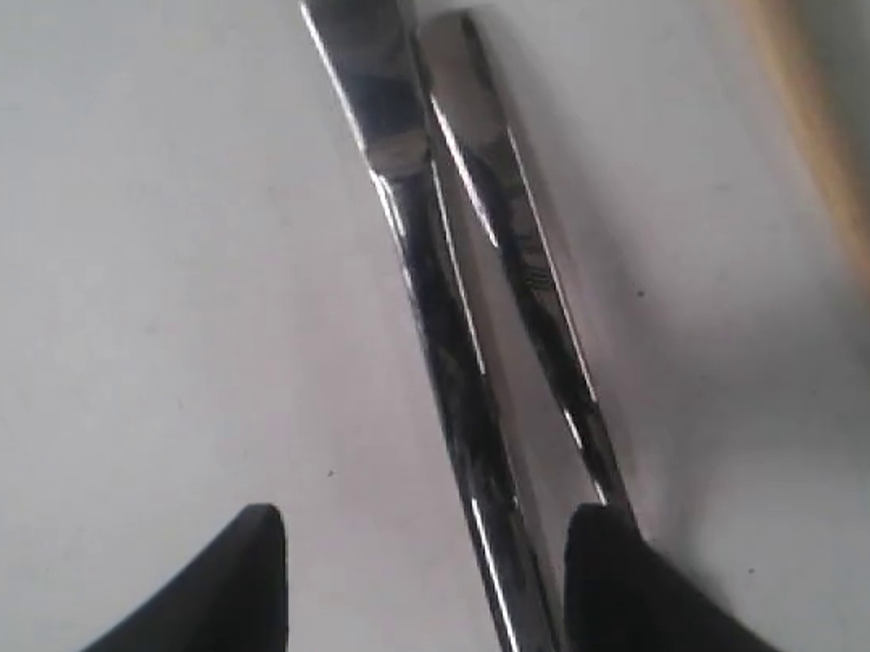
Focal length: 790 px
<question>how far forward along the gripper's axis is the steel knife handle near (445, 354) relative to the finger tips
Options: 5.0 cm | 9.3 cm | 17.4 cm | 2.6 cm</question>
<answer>2.6 cm</answer>
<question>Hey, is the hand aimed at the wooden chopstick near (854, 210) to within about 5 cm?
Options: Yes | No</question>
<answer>No</answer>
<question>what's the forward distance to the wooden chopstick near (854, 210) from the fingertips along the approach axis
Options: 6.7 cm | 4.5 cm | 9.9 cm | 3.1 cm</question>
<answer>3.1 cm</answer>
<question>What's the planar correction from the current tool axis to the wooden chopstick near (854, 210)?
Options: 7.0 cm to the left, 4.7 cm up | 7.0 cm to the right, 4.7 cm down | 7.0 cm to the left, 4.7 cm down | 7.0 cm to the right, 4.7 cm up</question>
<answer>7.0 cm to the right, 4.7 cm up</answer>
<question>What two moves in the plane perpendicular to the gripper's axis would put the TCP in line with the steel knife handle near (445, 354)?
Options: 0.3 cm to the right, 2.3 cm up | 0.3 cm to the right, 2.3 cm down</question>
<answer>0.3 cm to the right, 2.3 cm up</answer>
